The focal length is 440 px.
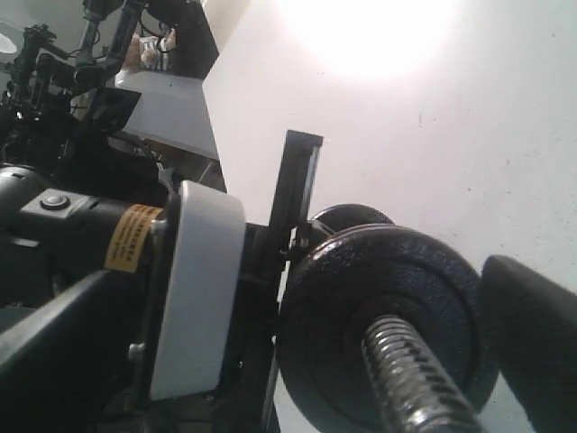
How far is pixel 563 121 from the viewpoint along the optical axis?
0.230 metres

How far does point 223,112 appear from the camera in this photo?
58.5 centimetres

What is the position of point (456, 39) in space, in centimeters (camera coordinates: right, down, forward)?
(11.8, -10.9, 31.3)

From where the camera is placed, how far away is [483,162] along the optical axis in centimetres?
25.6

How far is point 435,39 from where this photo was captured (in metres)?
0.328

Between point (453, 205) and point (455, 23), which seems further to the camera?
point (455, 23)

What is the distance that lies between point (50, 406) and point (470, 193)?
0.233 meters

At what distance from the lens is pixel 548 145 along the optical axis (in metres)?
0.231

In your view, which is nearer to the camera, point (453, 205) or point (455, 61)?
point (453, 205)

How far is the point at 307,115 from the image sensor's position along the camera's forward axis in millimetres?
423

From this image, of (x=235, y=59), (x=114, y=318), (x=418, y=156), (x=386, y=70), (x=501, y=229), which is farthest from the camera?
(x=235, y=59)

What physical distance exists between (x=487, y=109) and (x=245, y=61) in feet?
1.278

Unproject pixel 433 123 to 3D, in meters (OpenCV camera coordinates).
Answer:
(0.097, -0.048, 0.298)

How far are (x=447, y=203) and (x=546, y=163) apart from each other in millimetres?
56

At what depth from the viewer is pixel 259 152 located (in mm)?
469

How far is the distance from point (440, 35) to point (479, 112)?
8.5 cm

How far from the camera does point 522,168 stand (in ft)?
0.777

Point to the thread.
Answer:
[410, 374]
